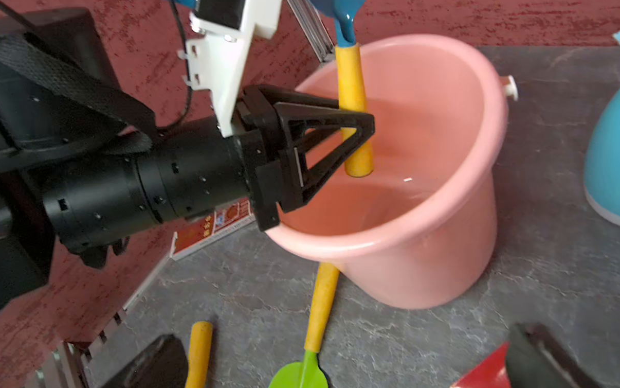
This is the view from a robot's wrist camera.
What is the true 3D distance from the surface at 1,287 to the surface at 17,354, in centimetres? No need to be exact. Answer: Roughly 54 centimeters.
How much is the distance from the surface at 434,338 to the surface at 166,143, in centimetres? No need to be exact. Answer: Roughly 29 centimeters.
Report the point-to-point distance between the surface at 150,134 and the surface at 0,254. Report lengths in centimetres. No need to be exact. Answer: Roughly 9 centimeters.
